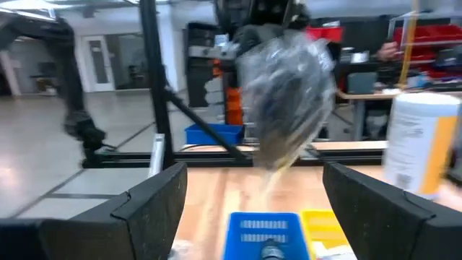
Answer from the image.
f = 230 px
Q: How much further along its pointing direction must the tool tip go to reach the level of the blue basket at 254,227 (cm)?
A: 21.5 cm
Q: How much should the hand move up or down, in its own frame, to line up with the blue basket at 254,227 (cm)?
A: down 23.3 cm
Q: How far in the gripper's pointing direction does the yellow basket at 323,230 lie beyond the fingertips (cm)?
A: 20.9 cm
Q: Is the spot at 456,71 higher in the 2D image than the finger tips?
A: yes
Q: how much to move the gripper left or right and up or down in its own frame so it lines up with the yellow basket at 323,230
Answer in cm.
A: right 14.1 cm and down 23.6 cm
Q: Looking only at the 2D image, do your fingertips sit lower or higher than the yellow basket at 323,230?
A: higher
